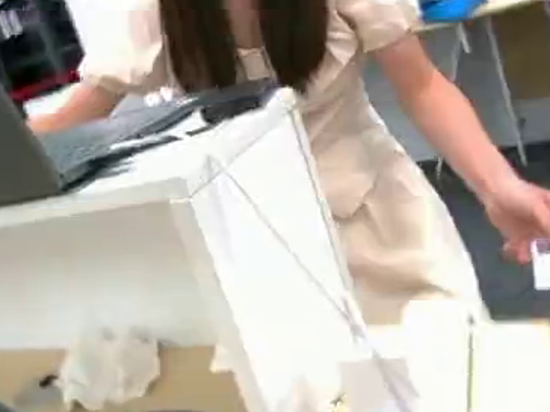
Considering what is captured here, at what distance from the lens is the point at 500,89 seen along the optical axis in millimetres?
2482

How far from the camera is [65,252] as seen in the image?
2.253 ft

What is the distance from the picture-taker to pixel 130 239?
65.3cm

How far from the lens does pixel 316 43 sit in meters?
0.77

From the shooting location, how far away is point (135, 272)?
2.185ft

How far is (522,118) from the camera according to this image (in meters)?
2.52

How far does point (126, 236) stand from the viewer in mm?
653

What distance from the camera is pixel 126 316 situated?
691mm

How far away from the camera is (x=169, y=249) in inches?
25.29
